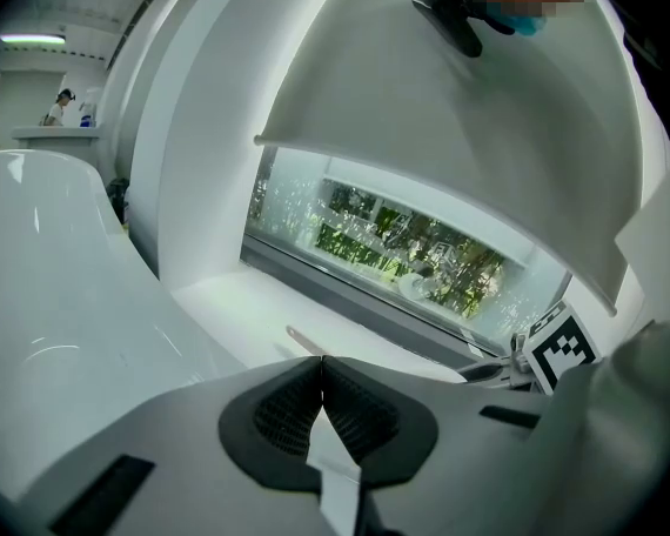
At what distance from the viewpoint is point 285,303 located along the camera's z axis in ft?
1.24

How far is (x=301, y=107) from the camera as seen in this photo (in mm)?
256

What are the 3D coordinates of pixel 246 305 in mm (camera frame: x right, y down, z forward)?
(-177, 75, 326)

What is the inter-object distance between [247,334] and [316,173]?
1.955 ft

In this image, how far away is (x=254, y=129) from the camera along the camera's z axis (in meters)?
0.29

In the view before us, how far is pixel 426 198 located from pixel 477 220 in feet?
0.64

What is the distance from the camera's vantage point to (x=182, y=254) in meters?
0.27

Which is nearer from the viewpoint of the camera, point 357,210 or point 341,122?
point 341,122

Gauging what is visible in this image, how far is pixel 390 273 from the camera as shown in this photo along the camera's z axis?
681 mm

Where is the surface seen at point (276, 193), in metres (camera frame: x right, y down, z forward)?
(-0.233, -0.306, 0.667)

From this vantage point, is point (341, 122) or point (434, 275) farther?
point (434, 275)

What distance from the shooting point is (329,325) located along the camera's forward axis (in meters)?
0.37

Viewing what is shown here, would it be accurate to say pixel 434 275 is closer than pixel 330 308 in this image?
No

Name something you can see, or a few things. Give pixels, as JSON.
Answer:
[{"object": "long window", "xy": [404, 247]}]

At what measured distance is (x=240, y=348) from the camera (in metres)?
0.23

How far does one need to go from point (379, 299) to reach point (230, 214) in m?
0.41

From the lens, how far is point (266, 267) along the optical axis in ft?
1.52

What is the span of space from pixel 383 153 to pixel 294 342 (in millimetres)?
339
